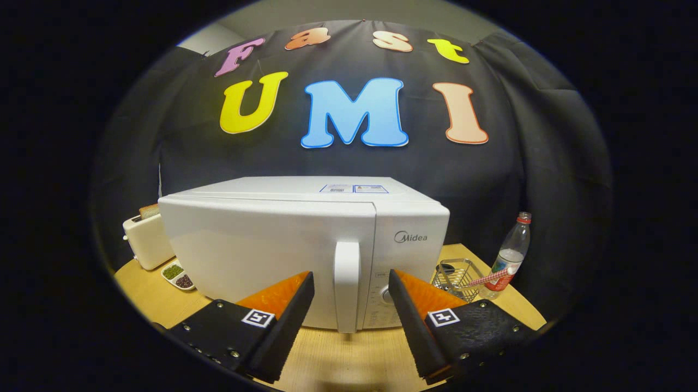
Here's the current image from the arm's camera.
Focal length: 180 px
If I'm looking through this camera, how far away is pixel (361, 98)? 0.494m
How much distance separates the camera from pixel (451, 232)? 0.525m
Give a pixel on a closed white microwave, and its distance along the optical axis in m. (272, 245), 0.139m
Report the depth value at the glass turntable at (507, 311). No glass turntable in view, so I can't say.
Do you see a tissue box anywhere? No
